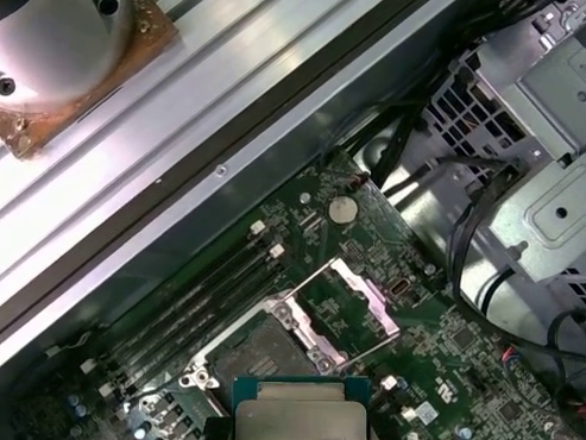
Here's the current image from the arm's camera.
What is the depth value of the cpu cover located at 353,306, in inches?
about 12.9 in

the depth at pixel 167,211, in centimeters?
about 18.4 cm

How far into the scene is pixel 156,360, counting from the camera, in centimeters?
about 31.8 cm

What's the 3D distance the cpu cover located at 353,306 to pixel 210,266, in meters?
about 0.103 m

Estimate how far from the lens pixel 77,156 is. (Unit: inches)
about 14.2 in

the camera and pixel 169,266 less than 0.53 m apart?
yes

